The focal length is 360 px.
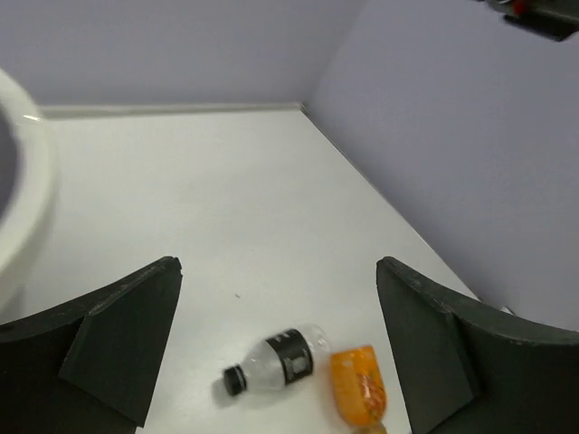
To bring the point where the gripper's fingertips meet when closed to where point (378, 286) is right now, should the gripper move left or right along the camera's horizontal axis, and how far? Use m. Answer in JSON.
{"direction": "right", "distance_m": 0.042}

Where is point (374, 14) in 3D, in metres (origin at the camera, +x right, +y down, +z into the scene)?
(0.196, -0.495, 0.837)

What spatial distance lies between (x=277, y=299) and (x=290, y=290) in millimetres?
31

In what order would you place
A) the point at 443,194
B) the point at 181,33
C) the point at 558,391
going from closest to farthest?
the point at 558,391
the point at 181,33
the point at 443,194

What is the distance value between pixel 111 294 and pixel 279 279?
0.468 metres

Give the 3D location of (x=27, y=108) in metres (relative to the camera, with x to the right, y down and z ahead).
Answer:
(-0.154, -0.066, 0.203)

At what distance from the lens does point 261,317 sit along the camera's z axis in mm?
502

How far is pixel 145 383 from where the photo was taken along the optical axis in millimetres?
114

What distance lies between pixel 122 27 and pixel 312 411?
0.644 m

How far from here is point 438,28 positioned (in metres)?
0.747

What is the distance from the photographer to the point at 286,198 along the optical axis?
0.702 m

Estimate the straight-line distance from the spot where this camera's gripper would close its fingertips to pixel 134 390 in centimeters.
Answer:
7.0

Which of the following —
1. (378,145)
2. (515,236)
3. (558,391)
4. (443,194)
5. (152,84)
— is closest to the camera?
(558,391)

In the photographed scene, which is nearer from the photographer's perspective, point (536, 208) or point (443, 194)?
point (536, 208)

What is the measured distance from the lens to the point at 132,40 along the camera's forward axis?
592mm

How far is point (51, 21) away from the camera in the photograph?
50.3 centimetres

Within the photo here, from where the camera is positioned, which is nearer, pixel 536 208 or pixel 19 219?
pixel 19 219

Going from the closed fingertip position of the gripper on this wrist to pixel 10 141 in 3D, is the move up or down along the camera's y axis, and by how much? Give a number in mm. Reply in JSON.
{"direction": "up", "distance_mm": 61}

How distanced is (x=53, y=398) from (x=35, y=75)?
64.8 centimetres

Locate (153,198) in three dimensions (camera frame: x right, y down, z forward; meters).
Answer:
(-0.219, -0.037, 0.556)

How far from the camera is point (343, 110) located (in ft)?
3.156

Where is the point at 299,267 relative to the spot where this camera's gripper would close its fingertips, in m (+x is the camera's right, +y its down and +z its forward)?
(0.019, 0.060, 0.448)

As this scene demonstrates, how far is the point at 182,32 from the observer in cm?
63.3

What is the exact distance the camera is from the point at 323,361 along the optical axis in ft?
1.438

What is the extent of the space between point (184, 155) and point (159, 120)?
100 mm

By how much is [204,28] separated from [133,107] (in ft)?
0.660
